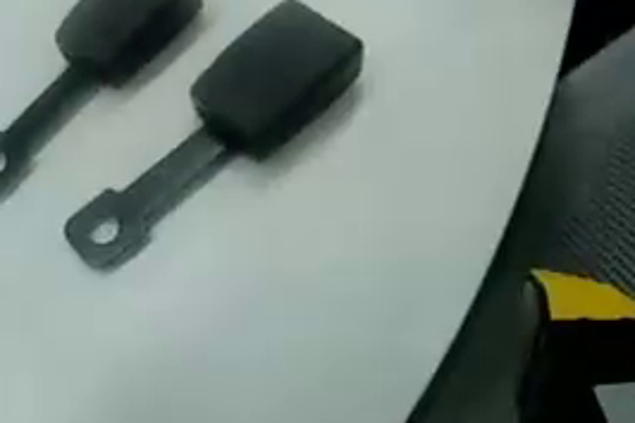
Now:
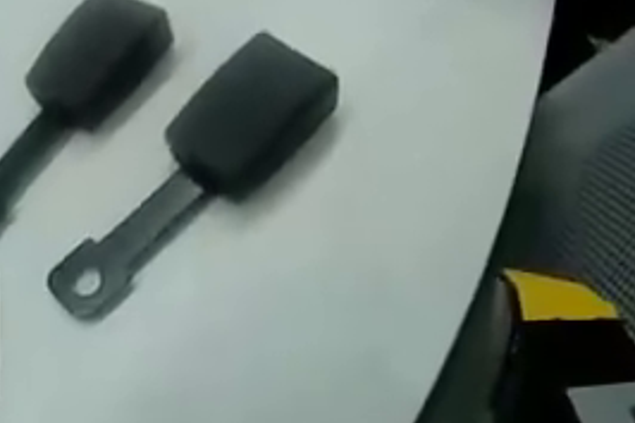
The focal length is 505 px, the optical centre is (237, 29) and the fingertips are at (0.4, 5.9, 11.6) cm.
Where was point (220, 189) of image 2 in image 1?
[242, 147]
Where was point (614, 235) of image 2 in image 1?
[630, 216]
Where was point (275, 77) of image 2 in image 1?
[301, 42]
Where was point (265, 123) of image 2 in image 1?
[288, 86]
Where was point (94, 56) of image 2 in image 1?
[123, 16]
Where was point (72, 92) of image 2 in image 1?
[100, 49]
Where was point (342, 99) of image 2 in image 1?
[366, 66]
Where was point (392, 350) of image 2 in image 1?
[406, 317]
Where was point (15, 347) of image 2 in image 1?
[26, 298]
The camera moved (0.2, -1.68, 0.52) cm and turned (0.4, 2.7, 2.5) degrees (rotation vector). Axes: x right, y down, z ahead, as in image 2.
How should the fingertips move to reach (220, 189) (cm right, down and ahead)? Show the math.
In image 1: (242, 147)
Lens distortion: too large to triangulate
Estimated depth ≈ 21.2 cm
Right of the camera ≈ -0.7 cm
Down from the camera ≈ 7.0 cm
Offset = (right, down, depth) − fingertips = (-0.7, 7.0, 21.2) − (0.4, 5.9, 11.6) = (-1.1, 1.1, 9.6) cm
Would closing now pinch that exact spot? no
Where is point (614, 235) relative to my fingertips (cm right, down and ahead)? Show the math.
In image 1: (630, 216)
Lens distortion: too large to triangulate
Estimated depth ≈ 16.5 cm
Right of the camera ≈ 16.8 cm
Down from the camera ≈ 9.2 cm
Offset = (right, down, depth) − fingertips = (16.8, 9.2, 16.5) − (0.4, 5.9, 11.6) = (16.4, 3.3, 4.9) cm
Would closing now pinch that exact spot? no
